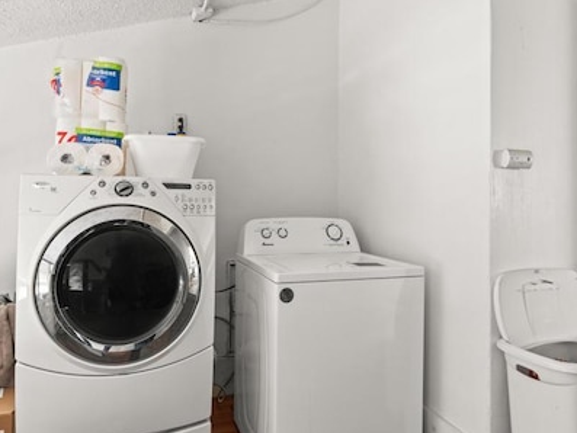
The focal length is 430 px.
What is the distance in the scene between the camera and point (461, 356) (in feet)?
5.35

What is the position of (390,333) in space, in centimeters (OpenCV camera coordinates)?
(36, 43, 160)

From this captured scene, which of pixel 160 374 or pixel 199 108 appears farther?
pixel 199 108

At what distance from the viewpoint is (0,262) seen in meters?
1.94

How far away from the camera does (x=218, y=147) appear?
7.52 ft

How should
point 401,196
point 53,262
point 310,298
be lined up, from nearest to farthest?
point 53,262 < point 310,298 < point 401,196

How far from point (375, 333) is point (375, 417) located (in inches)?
12.1

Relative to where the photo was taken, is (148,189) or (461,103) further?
(461,103)

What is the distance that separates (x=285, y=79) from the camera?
243cm

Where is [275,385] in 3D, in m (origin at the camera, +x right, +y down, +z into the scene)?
(-0.05, 0.58, 1.46)

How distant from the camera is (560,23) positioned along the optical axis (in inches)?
65.5

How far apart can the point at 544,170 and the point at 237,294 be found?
1.32 m

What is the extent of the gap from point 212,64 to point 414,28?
104 cm

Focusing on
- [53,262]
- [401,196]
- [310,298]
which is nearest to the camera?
[53,262]

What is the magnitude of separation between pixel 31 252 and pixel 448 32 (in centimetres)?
168

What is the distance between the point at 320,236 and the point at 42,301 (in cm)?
126

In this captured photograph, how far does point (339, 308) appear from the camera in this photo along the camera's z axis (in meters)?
1.52

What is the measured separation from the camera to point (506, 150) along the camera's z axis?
1.52 meters

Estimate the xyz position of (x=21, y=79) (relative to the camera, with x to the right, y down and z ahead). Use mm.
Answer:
(-1305, -669, 1965)

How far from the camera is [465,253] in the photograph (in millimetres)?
1616

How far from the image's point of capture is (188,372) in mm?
1423

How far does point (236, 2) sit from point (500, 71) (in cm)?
141
